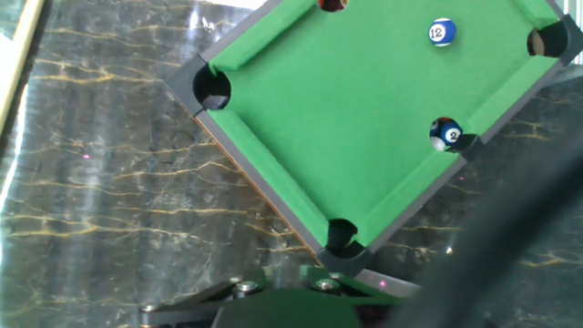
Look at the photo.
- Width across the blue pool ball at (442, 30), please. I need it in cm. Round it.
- About 2 cm
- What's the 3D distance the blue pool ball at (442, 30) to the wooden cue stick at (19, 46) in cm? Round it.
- About 40 cm
